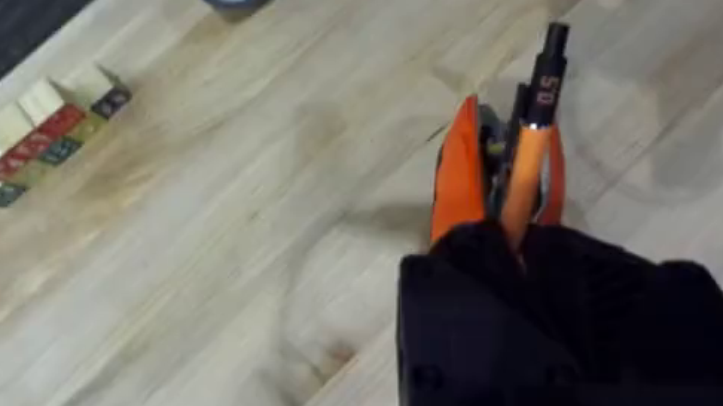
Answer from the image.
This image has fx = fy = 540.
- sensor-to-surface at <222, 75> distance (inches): 20
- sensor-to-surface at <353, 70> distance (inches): 19
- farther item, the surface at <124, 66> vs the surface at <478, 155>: surface at <124, 66>
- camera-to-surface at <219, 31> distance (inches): 20
